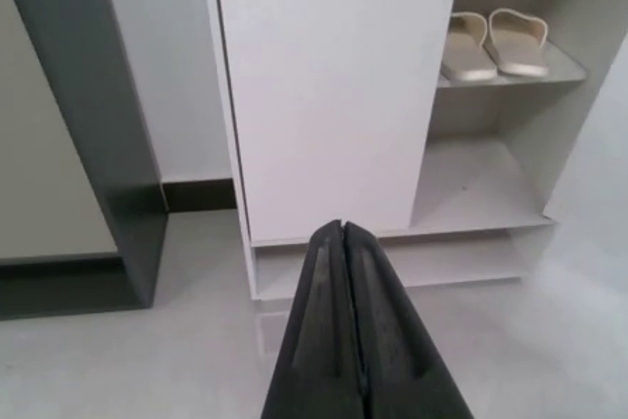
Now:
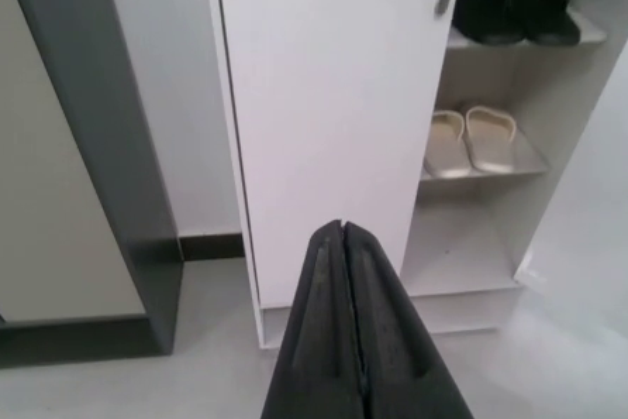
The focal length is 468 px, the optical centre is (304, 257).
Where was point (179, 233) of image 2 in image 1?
[162, 178]
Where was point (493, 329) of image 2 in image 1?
[516, 278]
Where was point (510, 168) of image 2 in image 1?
[543, 71]
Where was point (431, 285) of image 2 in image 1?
[448, 223]
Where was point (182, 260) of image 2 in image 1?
[166, 210]
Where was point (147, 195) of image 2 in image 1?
[120, 117]
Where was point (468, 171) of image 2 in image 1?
[493, 74]
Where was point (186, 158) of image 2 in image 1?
[167, 85]
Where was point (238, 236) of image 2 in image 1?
[229, 181]
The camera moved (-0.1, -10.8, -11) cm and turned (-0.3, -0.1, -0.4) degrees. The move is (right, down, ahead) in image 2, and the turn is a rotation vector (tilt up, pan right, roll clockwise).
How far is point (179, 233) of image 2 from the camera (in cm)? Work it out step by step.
Match in image 1: (162, 178)
Lens distortion: small
Corrected for the turn = (162, 178) rotated by (0.3, 0.1, 0.4) degrees = (163, 175)
Disparity in y = 175 − 233 = -58 px
Pixels from centre = 175 − 257 = -82 px
Depth = (focal length × move down − pixels from centre × move ahead) / disparity = (468 × (-10.8) − (-82) × (-11)) / (-58) = (-5054.4 − 902) / (-58) = -5956.4 / (-58) = 102.7 cm
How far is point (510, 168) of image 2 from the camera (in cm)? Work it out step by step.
Match in image 1: (543, 71)
Lens distortion: small
Corrected for the turn = (543, 71) rotated by (0.3, 0.1, 0.4) degrees = (546, 70)
Disparity in y = 70 − 168 = -98 px
Pixels from centre = 70 − 257 = -187 px
Depth = (focal length × move down − pixels from centre × move ahead) / disparity = (468 × (-10.8) − (-187) × (-11)) / (-98) = (-5054.4 − 2057) / (-98) = -7111.4 / (-98) = 72.6 cm
